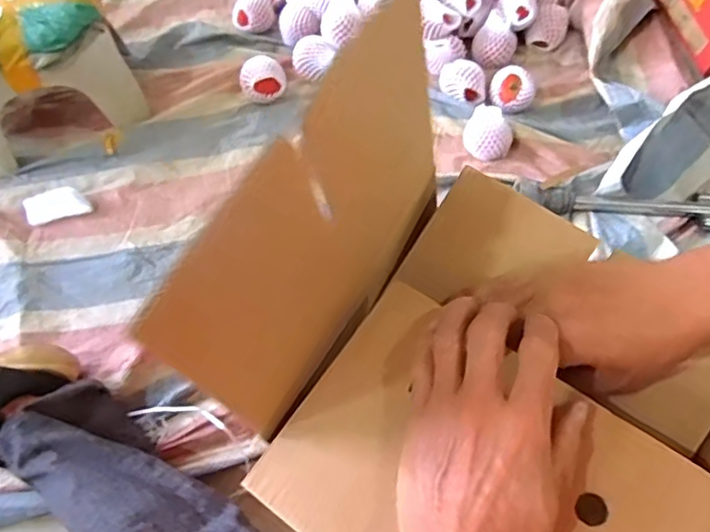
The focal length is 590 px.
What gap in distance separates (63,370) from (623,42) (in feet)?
3.638

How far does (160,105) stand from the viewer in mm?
1073

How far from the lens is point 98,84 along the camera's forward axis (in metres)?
0.978

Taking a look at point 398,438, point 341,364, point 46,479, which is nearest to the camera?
point 398,438

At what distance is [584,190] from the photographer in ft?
3.084

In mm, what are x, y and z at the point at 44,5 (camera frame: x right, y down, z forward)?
(-474, -399, 905)

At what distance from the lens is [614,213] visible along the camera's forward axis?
930 mm

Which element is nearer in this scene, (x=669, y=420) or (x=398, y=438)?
(x=398, y=438)

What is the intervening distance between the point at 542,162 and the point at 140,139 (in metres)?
0.703

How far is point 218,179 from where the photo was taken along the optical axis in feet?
3.307

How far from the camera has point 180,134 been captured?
1.067m

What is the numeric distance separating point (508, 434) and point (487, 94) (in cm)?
85.3

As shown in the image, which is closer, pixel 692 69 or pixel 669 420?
pixel 669 420

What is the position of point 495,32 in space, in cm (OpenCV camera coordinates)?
(25.9, -43.1, 108.9)

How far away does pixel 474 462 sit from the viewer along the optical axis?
31.8cm

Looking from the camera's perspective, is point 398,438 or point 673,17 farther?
point 673,17

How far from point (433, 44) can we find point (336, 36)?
176mm

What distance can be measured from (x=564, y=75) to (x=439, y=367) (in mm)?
929

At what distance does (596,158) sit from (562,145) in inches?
2.62

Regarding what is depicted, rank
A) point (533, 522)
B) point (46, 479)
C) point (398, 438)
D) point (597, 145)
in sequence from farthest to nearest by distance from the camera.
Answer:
point (597, 145) > point (46, 479) > point (398, 438) > point (533, 522)

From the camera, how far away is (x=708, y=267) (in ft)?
1.205

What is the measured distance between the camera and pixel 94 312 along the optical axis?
2.880 feet

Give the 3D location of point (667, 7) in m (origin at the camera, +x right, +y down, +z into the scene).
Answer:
(0.599, -0.494, 1.125)
